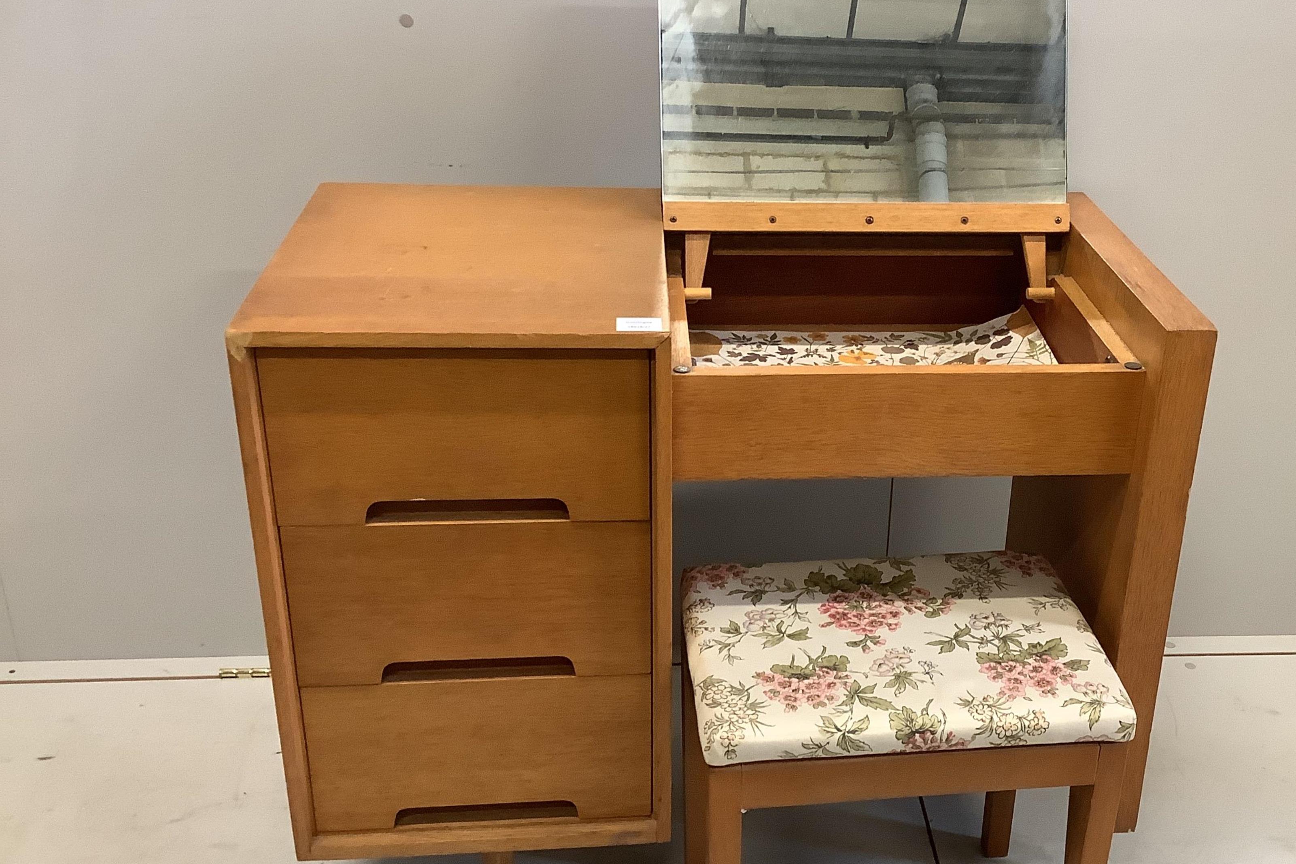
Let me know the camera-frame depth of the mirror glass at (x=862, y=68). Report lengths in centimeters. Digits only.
223.6
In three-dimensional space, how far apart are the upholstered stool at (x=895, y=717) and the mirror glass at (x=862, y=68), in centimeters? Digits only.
76.1
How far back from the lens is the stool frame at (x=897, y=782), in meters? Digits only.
1.999
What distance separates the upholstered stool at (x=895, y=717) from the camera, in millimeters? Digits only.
1963
